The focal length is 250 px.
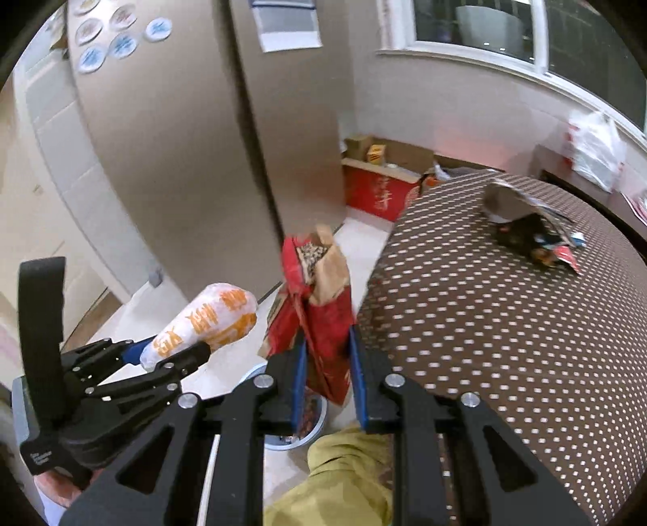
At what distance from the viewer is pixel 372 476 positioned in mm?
243

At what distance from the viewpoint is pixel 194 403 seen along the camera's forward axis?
2.41 inches

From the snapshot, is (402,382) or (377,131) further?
(377,131)

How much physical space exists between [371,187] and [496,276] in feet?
3.80

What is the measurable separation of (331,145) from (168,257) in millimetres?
792

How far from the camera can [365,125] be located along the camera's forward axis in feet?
4.13

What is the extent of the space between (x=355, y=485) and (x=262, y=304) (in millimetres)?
903

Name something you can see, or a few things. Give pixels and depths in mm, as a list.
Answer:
- tabletop [505,323]: 161 mm
- red bag [323,315]: 104 mm

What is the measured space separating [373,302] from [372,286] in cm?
1.9

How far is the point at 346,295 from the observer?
0.356 feet

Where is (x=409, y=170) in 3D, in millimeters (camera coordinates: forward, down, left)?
(1248, -561, -474)

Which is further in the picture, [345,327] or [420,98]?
[420,98]

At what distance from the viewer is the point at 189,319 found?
0.604ft

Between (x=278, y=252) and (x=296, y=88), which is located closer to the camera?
(x=296, y=88)

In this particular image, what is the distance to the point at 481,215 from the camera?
0.26 metres

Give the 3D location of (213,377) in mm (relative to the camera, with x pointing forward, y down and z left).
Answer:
(858, 419, 441)

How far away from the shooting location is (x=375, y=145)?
1.21m

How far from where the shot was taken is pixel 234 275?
0.90 metres
